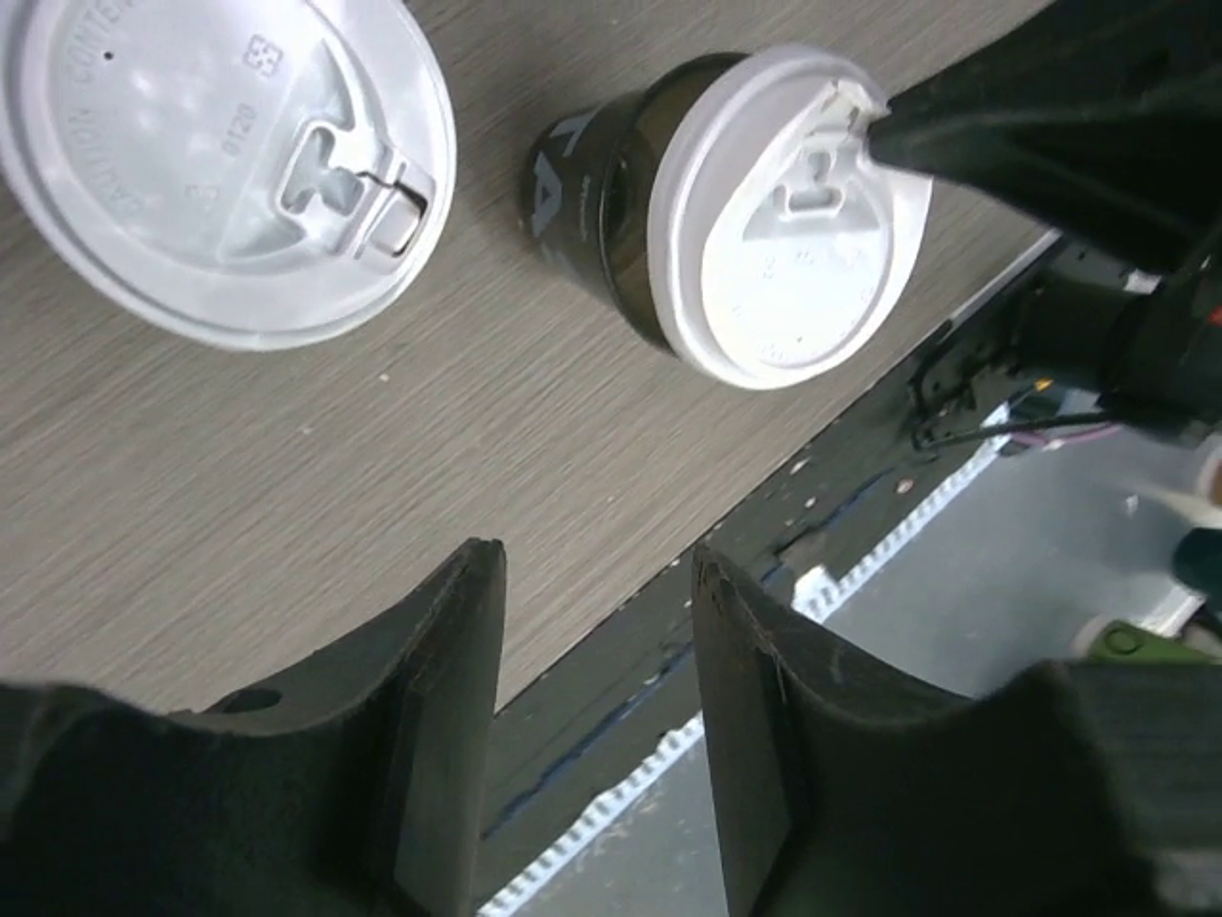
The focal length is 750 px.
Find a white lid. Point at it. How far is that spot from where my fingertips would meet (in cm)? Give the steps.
Where the fingertips would meet: at (595, 554), depth ≈ 14.9 cm
White lid: at (783, 234), depth ≈ 19.7 cm
Ahead = object depth - fingertip depth = 19.7 - 14.9 = 4.8 cm
Right of the fingertips ≈ 4.8 cm
Down from the fingertips ≈ -7.8 cm
Distance = √(ahead² + right² + down²) = √(4.8² + 4.8² + (-7.8)²) = 10.3 cm
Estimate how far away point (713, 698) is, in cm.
11.7
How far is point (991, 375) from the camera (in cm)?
46.5
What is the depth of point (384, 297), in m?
0.178
